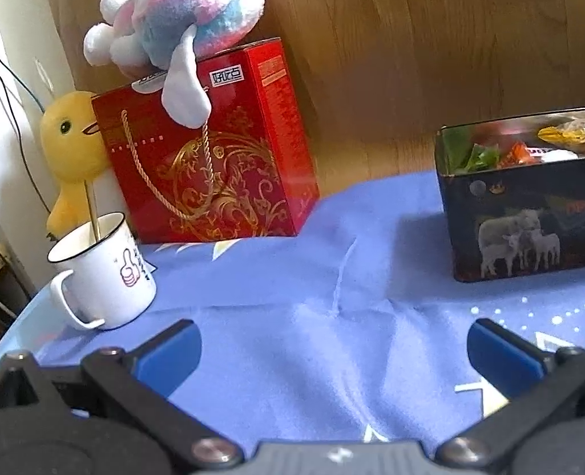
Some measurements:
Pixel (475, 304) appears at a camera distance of 25 centimetres.
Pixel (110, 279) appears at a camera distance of 35 centimetres.
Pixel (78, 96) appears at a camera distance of 44 centimetres.
